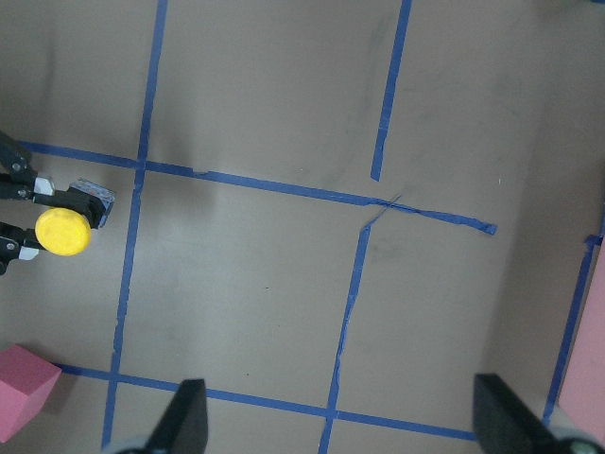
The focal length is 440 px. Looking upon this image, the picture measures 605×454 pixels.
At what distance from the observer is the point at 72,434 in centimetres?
49.4

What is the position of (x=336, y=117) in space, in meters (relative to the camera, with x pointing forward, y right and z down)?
(0.450, 0.033, -0.114)

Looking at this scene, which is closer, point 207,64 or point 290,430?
point 207,64

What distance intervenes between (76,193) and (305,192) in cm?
21.5

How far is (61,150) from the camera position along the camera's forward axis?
1.503 ft

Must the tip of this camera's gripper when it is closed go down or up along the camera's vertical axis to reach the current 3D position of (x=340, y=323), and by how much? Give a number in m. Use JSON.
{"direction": "down", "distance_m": 0.044}

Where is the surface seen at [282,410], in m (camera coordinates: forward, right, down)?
(0.486, -0.024, 0.202)

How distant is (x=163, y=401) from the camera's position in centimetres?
48.7

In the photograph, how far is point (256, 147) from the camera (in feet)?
1.493

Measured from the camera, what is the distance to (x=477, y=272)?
466mm

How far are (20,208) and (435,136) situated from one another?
443 mm

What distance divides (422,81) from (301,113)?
0.127 metres

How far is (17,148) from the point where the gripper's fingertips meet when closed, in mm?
280

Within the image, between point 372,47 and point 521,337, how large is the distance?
344 mm

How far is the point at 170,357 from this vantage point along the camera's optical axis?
0.481 m

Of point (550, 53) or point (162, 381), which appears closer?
point (550, 53)

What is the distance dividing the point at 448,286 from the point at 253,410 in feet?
0.829

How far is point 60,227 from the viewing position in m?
0.325

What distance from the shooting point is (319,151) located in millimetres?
455

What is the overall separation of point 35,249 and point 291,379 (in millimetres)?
285

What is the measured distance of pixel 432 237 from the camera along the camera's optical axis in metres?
0.463

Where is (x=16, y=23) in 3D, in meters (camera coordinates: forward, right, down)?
(0.444, -0.293, -0.210)

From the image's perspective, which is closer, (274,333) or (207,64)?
(207,64)

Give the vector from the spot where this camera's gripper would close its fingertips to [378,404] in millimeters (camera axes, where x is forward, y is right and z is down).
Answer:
(323, 70, 136)

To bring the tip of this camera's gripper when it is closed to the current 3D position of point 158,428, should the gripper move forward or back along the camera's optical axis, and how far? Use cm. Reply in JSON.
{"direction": "back", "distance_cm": 4.6}
